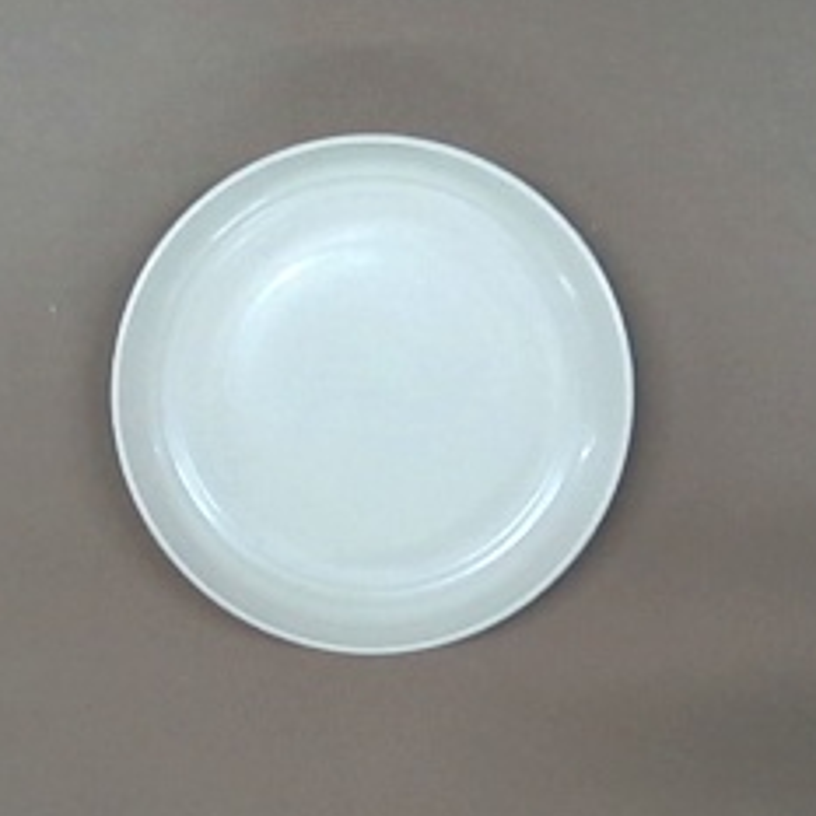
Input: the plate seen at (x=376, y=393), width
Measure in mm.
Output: 198 mm
